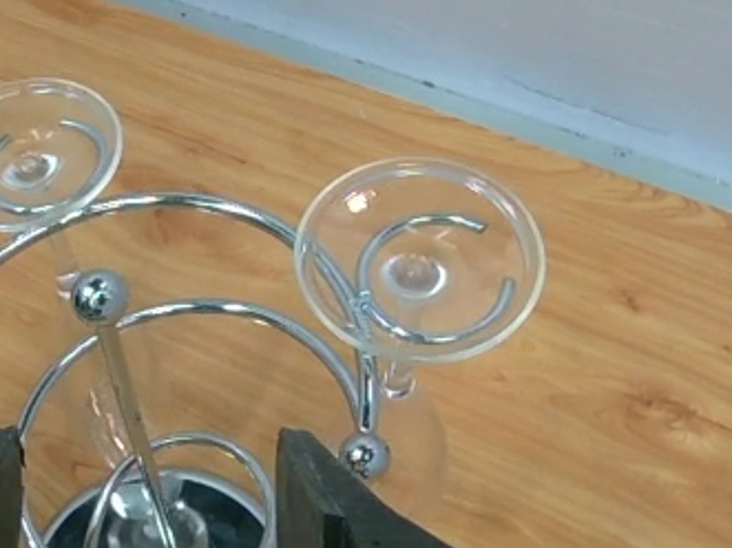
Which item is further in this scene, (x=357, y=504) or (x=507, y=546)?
(x=507, y=546)

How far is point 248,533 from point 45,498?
115 mm

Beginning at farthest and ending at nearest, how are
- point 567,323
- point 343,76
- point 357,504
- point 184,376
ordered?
1. point 343,76
2. point 567,323
3. point 184,376
4. point 357,504

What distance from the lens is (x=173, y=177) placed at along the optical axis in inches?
24.44

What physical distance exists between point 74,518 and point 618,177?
396 millimetres

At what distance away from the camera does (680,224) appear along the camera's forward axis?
625mm

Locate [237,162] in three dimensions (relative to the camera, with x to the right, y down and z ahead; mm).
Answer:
(-86, -74, 631)

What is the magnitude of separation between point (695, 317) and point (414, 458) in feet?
0.616

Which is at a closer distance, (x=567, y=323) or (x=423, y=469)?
(x=423, y=469)

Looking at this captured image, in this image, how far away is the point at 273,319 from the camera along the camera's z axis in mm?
560

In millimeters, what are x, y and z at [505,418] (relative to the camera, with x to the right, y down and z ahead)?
(74, 81, 543)

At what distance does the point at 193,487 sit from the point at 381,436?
10.8 centimetres

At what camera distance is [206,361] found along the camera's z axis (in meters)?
0.548

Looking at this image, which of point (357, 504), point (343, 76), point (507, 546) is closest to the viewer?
point (357, 504)

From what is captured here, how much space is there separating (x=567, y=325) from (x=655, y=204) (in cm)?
10.9

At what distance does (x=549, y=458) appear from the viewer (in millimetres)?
532

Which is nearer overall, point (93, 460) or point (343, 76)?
point (93, 460)

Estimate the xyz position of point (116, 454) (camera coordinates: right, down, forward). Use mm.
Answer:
(-139, 101, 511)

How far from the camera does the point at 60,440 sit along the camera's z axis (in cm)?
51.2

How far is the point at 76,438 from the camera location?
20.23 inches

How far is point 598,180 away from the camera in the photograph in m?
0.640

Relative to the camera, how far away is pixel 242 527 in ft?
1.596

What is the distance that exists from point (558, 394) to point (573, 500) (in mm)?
62
